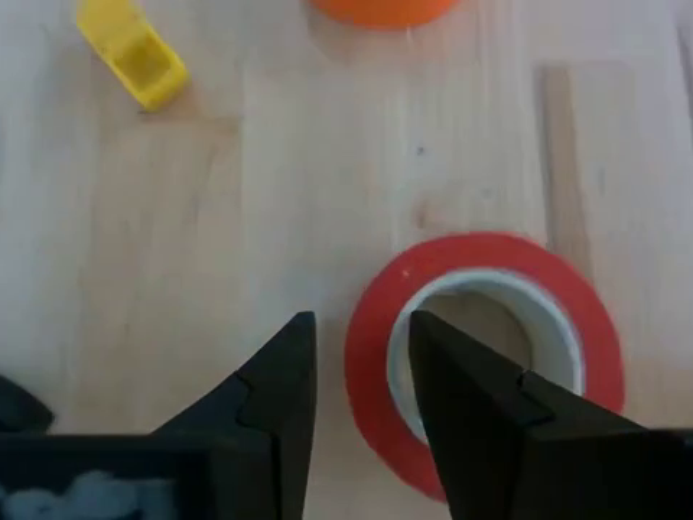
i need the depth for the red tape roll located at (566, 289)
10.9 centimeters
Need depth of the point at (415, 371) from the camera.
10.2 centimeters
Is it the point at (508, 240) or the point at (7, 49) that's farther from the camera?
the point at (7, 49)
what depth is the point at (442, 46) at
14.3 centimeters
